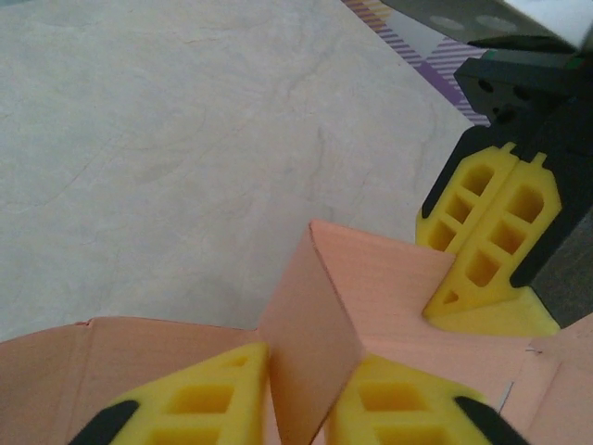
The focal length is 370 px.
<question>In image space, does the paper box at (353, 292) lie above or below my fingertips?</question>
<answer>Above.</answer>
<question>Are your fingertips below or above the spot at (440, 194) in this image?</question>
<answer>Below.</answer>
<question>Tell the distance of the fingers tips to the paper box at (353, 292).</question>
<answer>0.030m.</answer>
